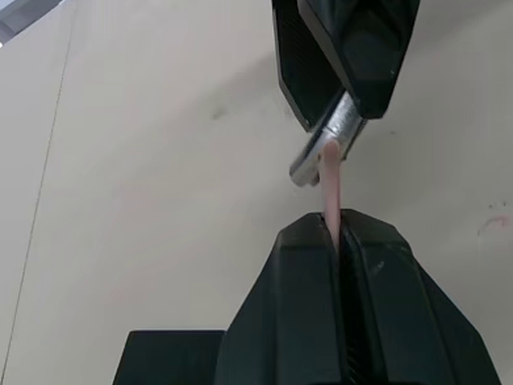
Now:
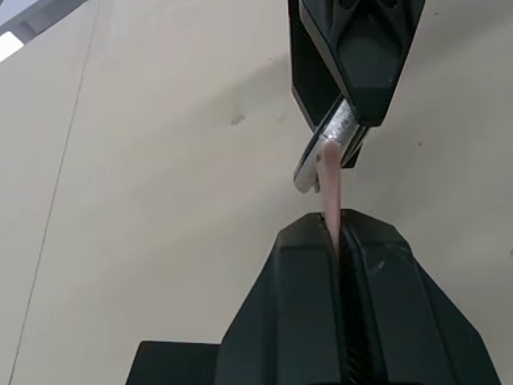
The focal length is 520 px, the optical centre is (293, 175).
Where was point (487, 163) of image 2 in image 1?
[465, 153]
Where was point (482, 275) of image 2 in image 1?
[462, 261]
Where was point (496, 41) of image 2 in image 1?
[472, 34]
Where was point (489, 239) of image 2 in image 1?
[469, 227]
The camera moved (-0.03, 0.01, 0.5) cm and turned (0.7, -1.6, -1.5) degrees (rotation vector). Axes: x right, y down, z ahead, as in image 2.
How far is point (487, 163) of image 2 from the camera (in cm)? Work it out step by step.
Same point in image 1: (465, 153)
Lens distortion: small
Without the rotation = (465, 153) rotated by (-0.7, 1.6, 1.5) degrees = (482, 164)
Shift in x = 482 − 487 = -5 px, too small to triangulate
Depth by eye ≈ 21.1 cm
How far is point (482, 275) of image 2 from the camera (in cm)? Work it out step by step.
Same point in image 1: (462, 261)
Lens distortion: small
Without the rotation = (462, 261) rotated by (-0.7, 1.6, 1.5) degrees = (476, 273)
Shift in x = 476 − 482 = -6 px, too small to triangulate
Depth by eye ≈ 18.6 cm
